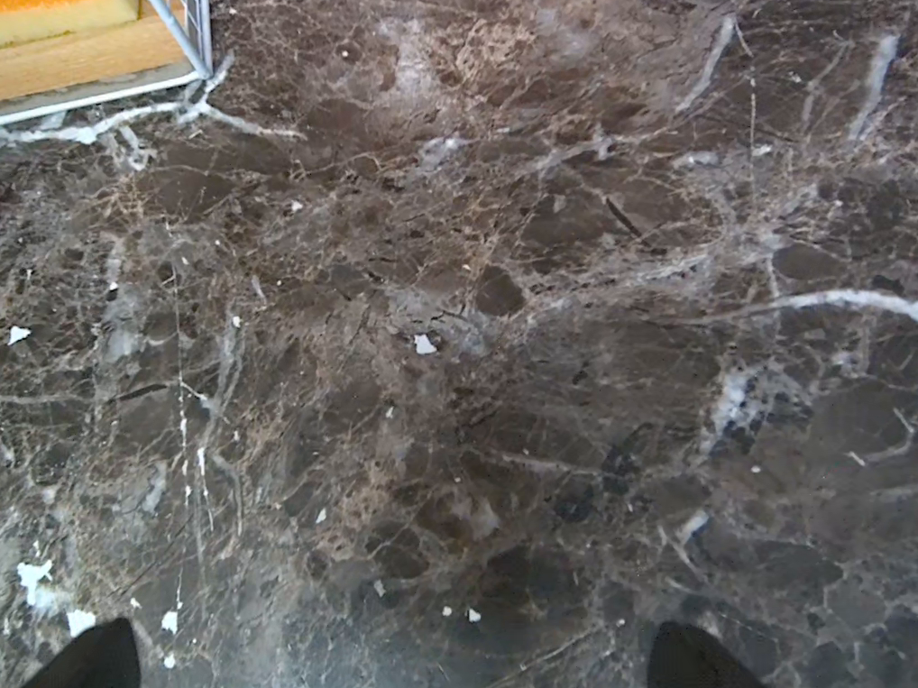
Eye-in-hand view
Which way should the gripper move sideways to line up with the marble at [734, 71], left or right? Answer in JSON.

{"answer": "right"}

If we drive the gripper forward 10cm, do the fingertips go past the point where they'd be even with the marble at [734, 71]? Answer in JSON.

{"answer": false}

